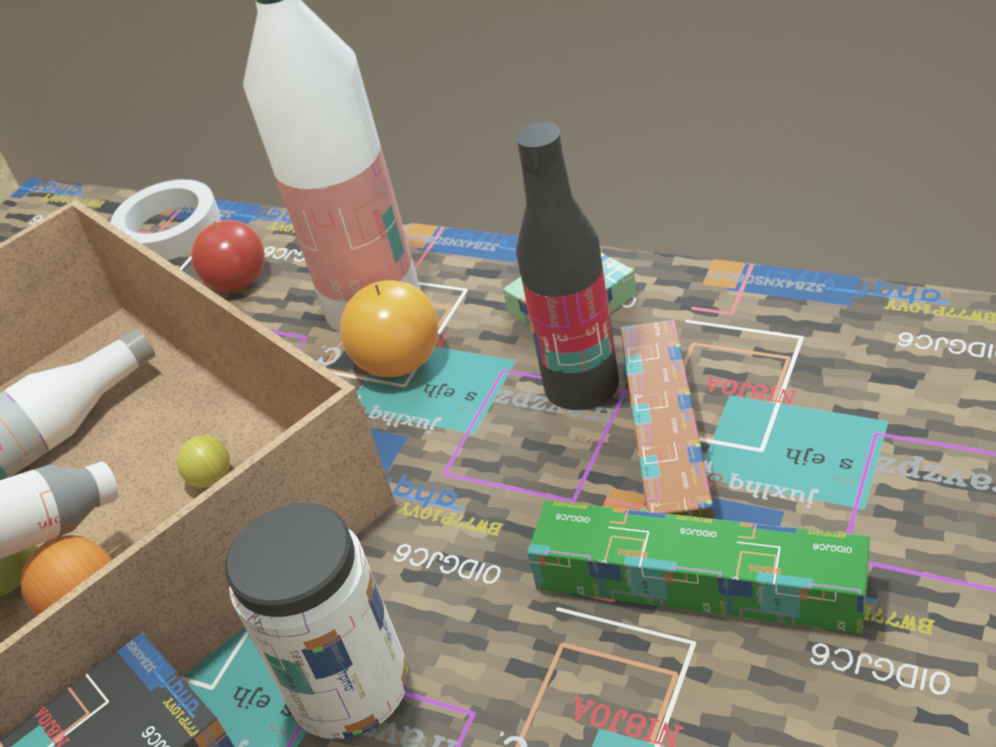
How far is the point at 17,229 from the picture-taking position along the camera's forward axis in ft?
4.193

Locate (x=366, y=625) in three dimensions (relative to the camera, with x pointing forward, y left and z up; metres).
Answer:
(0.714, 0.077, -0.148)

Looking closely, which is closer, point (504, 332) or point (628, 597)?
point (628, 597)

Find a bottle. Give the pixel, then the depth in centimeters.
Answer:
(61,400), 98.2 centimeters

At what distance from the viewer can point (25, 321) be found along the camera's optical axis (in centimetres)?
107.5

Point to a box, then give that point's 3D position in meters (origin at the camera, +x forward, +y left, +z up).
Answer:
[703,564], at (0.766, -0.129, -0.120)

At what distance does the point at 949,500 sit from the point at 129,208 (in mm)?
824

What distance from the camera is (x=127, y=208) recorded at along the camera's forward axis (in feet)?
4.016

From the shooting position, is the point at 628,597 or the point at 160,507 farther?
the point at 160,507

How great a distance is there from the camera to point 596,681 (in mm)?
765

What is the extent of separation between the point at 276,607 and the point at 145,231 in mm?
665

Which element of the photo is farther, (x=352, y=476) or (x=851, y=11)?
(x=851, y=11)

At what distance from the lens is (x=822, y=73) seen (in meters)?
2.882

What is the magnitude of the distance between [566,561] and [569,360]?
17.4cm

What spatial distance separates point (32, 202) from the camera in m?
1.313

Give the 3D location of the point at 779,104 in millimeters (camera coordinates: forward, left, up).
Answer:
(2816, -651, 621)

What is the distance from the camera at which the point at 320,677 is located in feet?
2.343

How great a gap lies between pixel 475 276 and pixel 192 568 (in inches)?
15.97

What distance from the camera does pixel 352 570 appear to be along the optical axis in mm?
697
